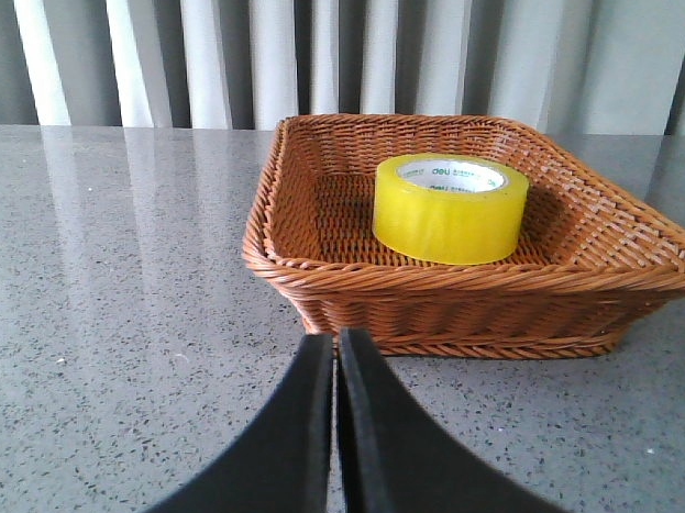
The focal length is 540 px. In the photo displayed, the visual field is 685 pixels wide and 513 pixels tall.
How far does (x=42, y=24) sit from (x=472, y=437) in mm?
719

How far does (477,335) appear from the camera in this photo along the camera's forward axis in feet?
0.932

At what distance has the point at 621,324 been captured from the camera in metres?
0.279

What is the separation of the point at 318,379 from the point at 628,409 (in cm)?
23.1

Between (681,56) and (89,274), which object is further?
(681,56)

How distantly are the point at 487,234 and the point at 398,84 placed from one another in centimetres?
46.1

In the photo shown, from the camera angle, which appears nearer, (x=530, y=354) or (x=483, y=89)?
(x=530, y=354)

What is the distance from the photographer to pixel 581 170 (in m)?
0.399

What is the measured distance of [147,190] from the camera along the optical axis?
20.72 inches

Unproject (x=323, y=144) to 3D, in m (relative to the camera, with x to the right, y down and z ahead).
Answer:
(-0.019, -0.113, 0.539)

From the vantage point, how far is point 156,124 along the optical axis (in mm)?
747

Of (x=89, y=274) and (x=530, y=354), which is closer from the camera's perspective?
(x=530, y=354)

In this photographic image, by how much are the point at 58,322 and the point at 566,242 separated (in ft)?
1.093

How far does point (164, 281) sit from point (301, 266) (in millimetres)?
162

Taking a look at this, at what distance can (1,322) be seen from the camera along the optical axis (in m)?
0.325

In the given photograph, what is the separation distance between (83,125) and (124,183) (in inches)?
10.71

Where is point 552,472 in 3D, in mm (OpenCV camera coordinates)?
(88, 91, 232)

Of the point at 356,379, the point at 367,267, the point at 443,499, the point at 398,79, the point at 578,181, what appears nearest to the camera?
the point at 443,499

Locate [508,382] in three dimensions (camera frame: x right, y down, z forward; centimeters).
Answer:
(8.5, 6.5, 28.1)

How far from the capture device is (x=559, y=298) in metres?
0.249

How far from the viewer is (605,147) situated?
2.320 feet

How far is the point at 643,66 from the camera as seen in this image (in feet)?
2.399

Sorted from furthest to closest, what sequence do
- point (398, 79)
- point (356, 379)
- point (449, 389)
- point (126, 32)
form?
point (398, 79) > point (126, 32) > point (449, 389) > point (356, 379)
